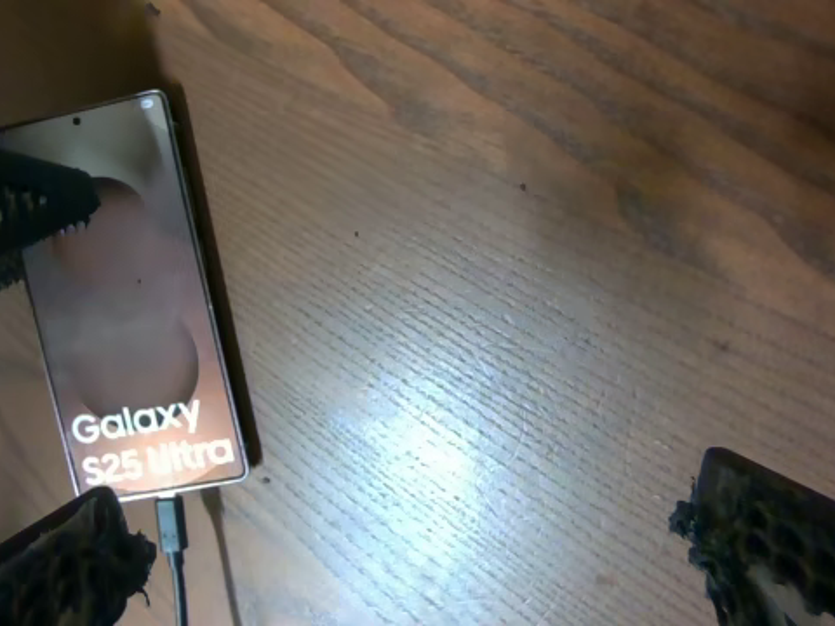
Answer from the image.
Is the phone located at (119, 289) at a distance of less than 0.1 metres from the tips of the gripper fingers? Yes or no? no
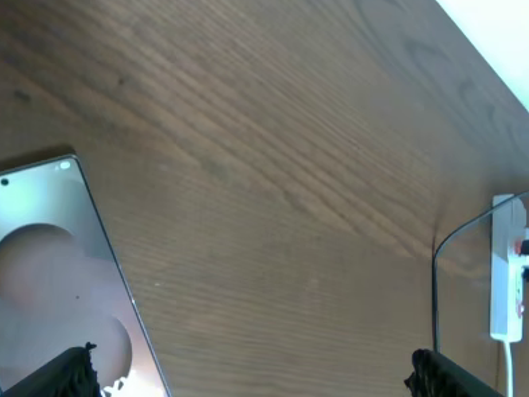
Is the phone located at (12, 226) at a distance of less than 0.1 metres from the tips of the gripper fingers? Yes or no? no
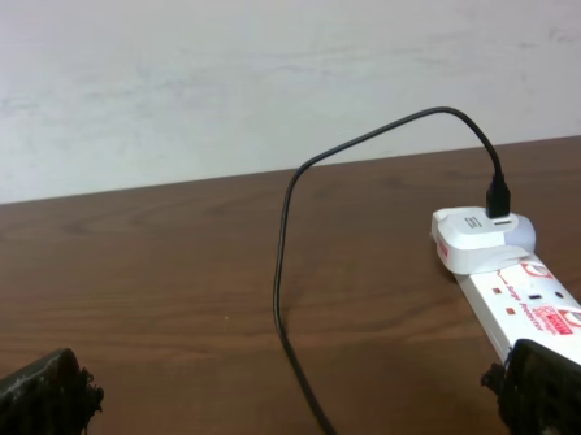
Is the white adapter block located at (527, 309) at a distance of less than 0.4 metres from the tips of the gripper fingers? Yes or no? yes
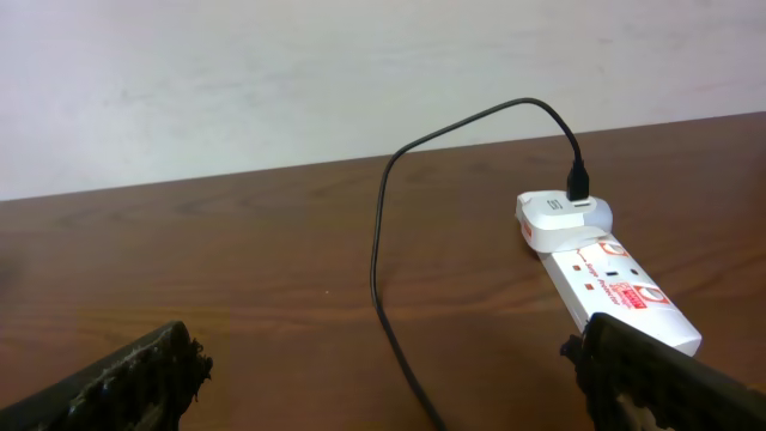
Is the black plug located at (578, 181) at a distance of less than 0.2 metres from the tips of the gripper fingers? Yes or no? no
